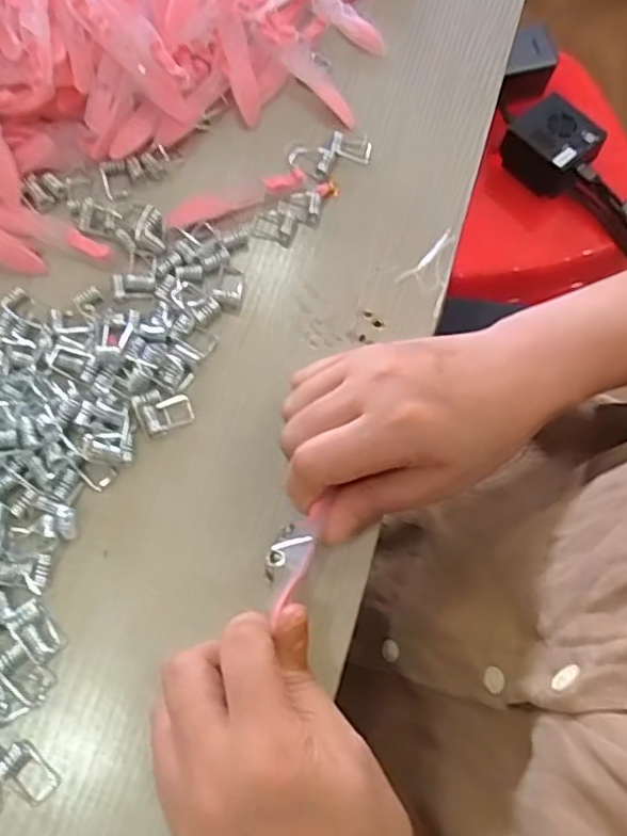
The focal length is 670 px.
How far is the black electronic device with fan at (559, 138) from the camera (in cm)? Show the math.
Opposite edges: (578, 109), (518, 180)
Real size: about 9.5 cm
Size in pixels = sqrt((578 - 518)^2 + (180 - 109)^2) = 93 px
Distance from the camera = focal length * real size / size in pixels = 670 * 9.5 / 93 = 68.4 cm
